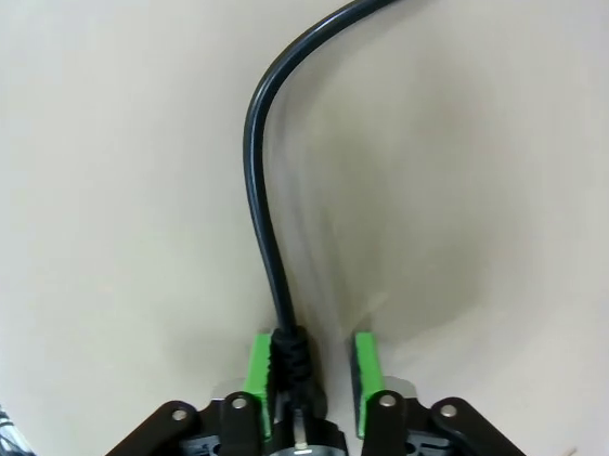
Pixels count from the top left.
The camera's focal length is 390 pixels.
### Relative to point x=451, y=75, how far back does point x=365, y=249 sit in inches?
Approx. 0.8 inches

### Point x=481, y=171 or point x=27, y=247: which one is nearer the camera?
Point x=481, y=171

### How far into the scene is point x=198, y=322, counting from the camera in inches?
Approx. 6.2 inches

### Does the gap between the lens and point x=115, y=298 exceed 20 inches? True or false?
False

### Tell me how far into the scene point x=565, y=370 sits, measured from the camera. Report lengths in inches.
Approx. 6.0 inches

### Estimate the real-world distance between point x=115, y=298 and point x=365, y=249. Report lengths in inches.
Approx. 4.3 inches

